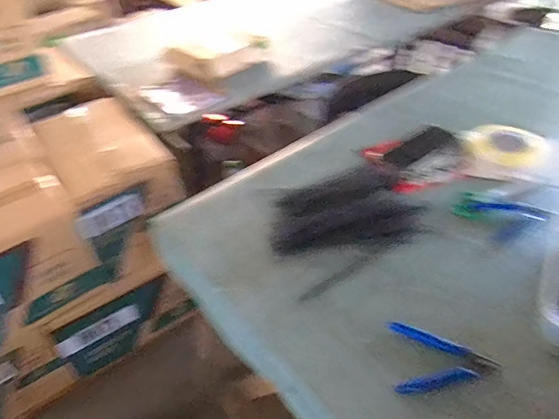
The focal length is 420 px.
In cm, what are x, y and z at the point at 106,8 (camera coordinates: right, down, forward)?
(-105.2, -121.9, 245.2)

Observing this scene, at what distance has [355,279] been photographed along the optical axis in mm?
593

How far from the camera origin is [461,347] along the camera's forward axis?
50.7cm

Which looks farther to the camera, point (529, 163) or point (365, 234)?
point (529, 163)

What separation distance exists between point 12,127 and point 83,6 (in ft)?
5.000

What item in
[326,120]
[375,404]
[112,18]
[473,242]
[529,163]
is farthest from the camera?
[112,18]

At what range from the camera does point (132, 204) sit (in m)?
1.016

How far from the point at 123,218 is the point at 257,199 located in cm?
48.2

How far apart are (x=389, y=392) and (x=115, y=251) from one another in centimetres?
80.5

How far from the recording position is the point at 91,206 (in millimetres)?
944

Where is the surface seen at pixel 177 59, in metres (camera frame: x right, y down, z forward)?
(-0.331, -0.486, 1.326)

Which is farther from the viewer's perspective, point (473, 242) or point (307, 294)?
point (473, 242)

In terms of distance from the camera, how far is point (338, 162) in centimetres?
80.0

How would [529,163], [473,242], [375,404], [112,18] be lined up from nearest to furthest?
[375,404], [473,242], [529,163], [112,18]

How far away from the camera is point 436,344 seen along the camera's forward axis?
0.511 metres

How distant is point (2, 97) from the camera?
126.7 centimetres

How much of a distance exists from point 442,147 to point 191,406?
1.174m

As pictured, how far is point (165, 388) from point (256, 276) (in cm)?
103.2

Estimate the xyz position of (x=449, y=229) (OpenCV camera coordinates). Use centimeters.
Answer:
(25.8, 3.1, 66.2)

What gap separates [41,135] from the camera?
3.737ft

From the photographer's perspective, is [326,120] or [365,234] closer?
[365,234]

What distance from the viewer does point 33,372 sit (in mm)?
1138

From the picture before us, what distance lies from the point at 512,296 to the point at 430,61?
2.190 m
